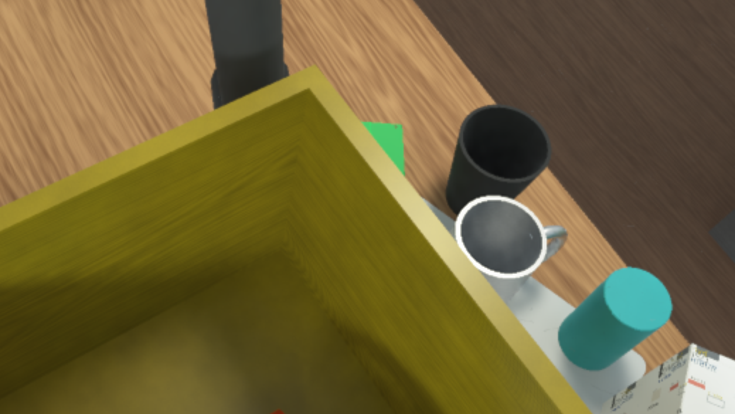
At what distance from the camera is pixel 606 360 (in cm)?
64.9

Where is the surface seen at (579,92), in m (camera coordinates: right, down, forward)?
(0.508, -0.274, 2.023)

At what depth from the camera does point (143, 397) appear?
1.942 feet

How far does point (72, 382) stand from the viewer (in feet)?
1.929

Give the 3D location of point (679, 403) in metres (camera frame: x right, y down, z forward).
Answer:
(0.192, 0.122, 0.523)

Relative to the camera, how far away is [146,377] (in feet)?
1.967

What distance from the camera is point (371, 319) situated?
1.877 ft

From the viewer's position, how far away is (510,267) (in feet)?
2.187

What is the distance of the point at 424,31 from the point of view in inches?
32.51

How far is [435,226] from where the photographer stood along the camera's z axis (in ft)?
1.492

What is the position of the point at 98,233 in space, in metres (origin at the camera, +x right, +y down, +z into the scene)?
(-0.161, 0.016, 0.471)

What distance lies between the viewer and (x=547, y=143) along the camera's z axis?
669 mm
